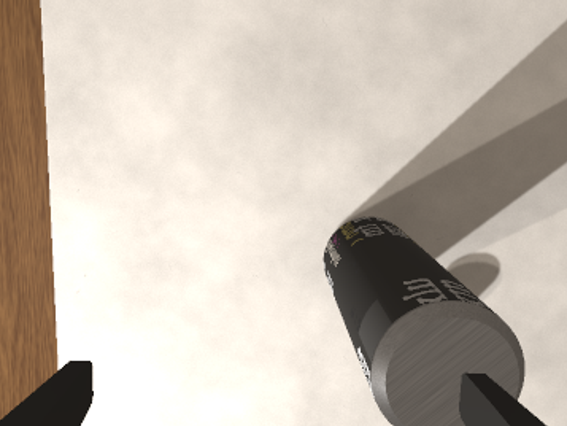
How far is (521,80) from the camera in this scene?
28.7 centimetres

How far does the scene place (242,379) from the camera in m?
0.319

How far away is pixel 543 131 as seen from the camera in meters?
0.294

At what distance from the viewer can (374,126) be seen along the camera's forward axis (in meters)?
0.288

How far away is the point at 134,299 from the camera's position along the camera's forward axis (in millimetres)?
304

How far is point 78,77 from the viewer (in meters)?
0.273

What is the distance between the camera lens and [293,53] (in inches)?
10.90

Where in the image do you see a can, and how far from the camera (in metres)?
[415,329], 0.171 metres
